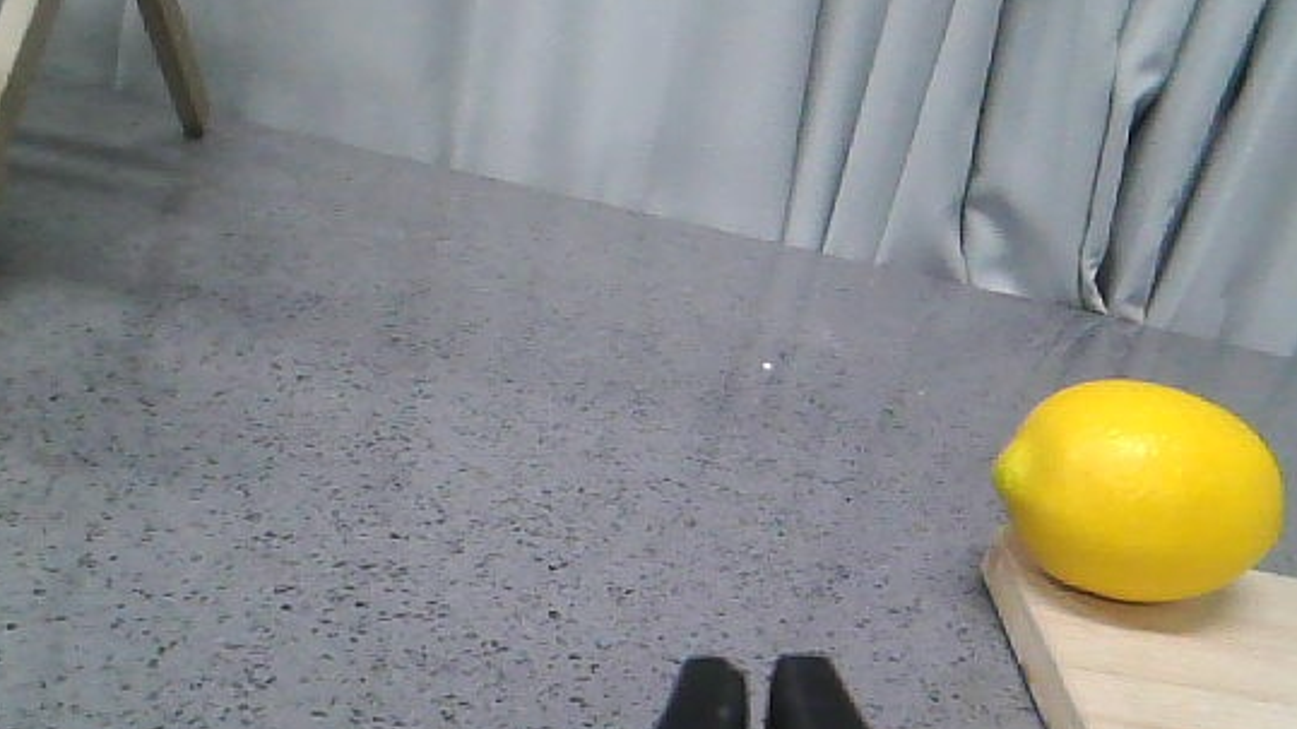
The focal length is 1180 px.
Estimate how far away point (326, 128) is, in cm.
66.7
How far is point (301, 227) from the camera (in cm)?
53.9
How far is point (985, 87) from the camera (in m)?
0.680
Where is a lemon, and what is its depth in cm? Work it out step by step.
Position in the image: (1139, 489)
Opposite edges: (999, 490), (1281, 490)
Size in pixels = 1281 − 999 = 282 px
True size ≈ 8.0 cm
Distance = focal length × true size ÷ size in pixels = 1180 × 8.0 ÷ 282 = 33.5 cm
